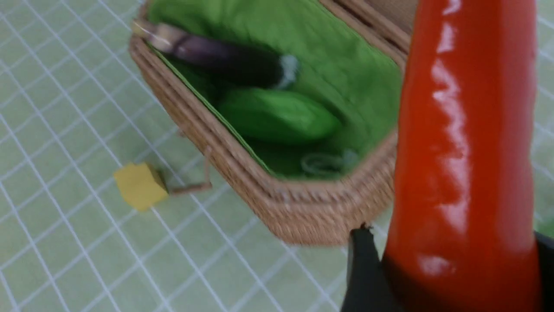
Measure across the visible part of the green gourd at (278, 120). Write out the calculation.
Actual span ≈ 5.5 cm
Opposite edges: (275, 144), (282, 91)
Span in pixels = √((282 − 275)² + (144 − 91)²) = 53 px
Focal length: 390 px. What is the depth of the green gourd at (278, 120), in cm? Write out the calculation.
Depth = focal length × actual span ÷ span in pixels = 390 × 5.5 ÷ 53 = 40.5 cm
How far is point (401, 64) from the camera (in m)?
0.32
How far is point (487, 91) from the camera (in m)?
0.08
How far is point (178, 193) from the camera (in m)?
0.43
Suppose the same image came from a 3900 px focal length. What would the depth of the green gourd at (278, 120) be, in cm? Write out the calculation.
Depth = focal length × actual span ÷ span in pixels = 3900 × 5.5 ÷ 53 = 404.7 cm
